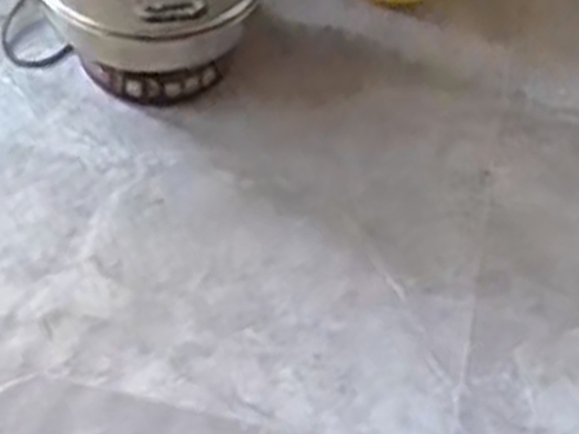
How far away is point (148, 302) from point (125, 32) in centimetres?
39.3

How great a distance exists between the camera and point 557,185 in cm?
174.7

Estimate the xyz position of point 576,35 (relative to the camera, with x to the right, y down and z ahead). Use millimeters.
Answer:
(521, -329, 1932)

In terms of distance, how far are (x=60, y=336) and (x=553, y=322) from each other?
28.16 inches

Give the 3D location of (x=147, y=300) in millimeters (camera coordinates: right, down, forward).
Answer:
(-207, 122, 1614)

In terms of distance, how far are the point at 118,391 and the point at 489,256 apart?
0.584 meters

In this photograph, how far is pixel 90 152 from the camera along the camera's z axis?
1730 mm

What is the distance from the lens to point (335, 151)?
1759mm

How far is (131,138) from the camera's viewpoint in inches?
68.81

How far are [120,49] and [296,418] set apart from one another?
0.571 metres

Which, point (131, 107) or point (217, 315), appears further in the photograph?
point (131, 107)

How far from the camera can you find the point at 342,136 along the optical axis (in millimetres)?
1773

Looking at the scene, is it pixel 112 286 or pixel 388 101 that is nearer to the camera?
pixel 112 286

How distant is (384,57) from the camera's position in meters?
1.871

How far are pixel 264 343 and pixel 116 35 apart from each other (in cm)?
48.4

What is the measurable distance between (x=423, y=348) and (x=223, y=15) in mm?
567

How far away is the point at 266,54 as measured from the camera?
6.042 ft

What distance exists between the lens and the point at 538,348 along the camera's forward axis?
5.187 feet

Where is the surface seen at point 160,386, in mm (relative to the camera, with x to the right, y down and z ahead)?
(-178, 235, 1538)

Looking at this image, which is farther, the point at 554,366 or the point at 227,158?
the point at 227,158

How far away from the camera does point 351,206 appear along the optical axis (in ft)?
5.618
